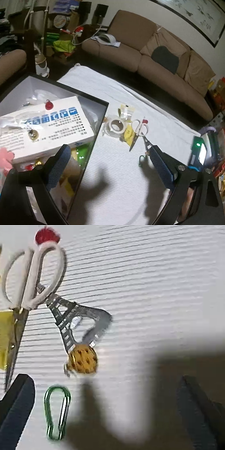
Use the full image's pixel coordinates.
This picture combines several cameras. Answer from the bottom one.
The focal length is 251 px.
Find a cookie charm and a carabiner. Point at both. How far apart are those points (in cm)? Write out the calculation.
Cookie charm: at (83, 360), depth ≈ 18.3 cm
Carabiner: at (58, 413), depth ≈ 17.9 cm
Difference across the image ≈ 4.6 cm
Depth difference = 18.3 − 17.9 = 0.4 cm
Total distance = √(difference across the image² + depth difference²) = √(4.6² + 0.4²) = 4.6 cm
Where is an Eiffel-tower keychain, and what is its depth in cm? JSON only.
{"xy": [74, 316], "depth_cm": 20.5}
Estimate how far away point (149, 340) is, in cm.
17.7
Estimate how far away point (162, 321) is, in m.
0.178
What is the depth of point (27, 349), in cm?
20.9
